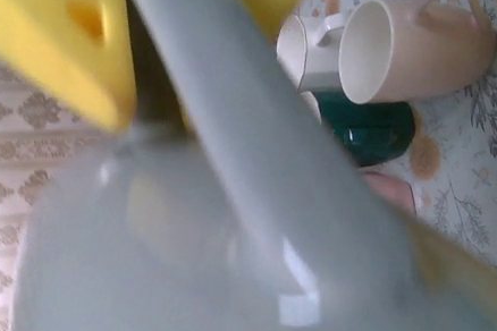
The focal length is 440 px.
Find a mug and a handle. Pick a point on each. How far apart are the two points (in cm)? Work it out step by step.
Mug: at (406, 49), depth ≈ 32.5 cm
Handle: at (333, 23), depth ≈ 41.5 cm
Difference across the image ≈ 6.6 cm
Depth difference = 41.5 - 32.5 = 9.0 cm
Straight-line distance = √(difference across the image² + depth difference²) = √(6.6² + 9.0²) = 11.2 cm
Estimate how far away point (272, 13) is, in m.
0.07
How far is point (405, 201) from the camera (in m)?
0.46
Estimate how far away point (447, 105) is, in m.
0.41
